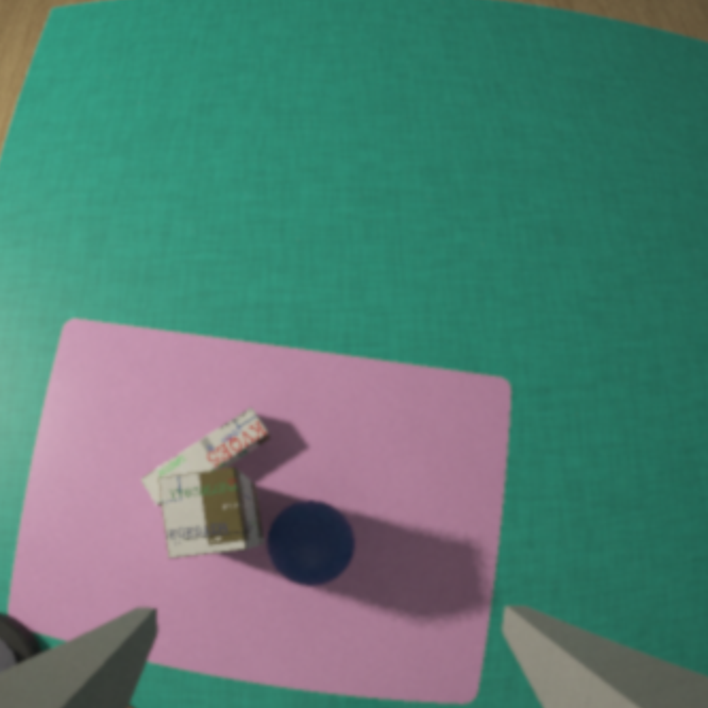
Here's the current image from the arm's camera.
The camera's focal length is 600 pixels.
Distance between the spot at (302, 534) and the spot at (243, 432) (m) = 0.100
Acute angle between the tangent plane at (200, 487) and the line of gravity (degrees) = 90
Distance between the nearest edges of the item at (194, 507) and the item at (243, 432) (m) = 0.006
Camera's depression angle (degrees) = 73
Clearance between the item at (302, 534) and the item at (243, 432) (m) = 0.057
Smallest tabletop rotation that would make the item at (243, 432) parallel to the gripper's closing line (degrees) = 35
